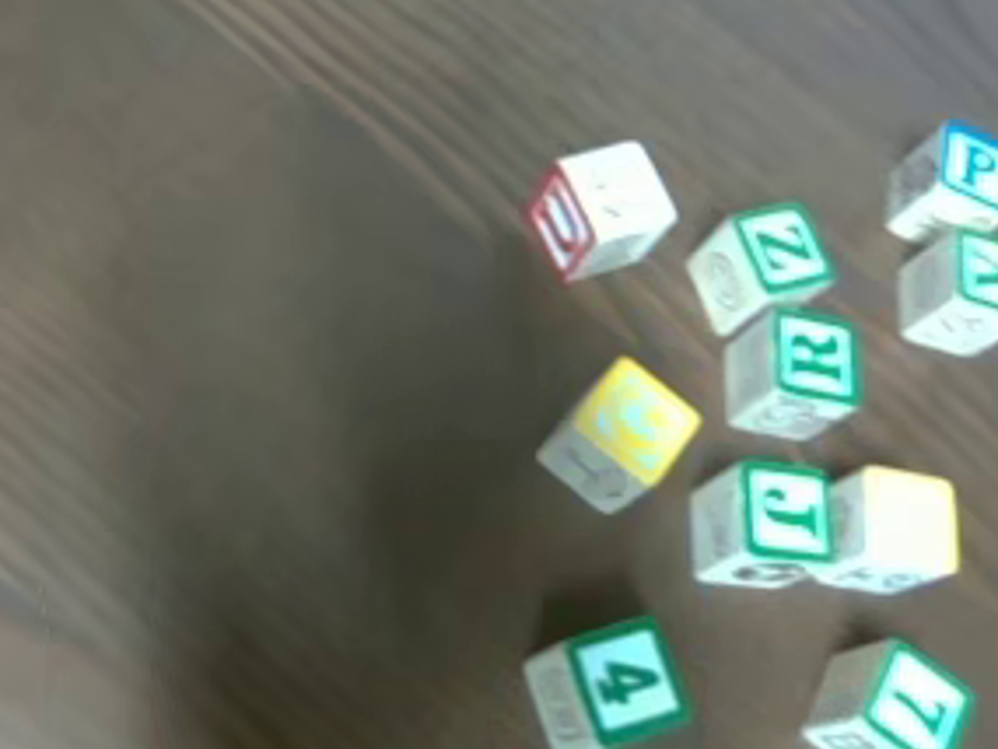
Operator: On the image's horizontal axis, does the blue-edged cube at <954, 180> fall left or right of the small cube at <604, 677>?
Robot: Right.
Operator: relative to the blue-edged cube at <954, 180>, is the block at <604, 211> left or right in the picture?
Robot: Left.
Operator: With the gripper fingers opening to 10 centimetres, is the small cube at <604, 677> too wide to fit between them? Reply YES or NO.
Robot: NO.
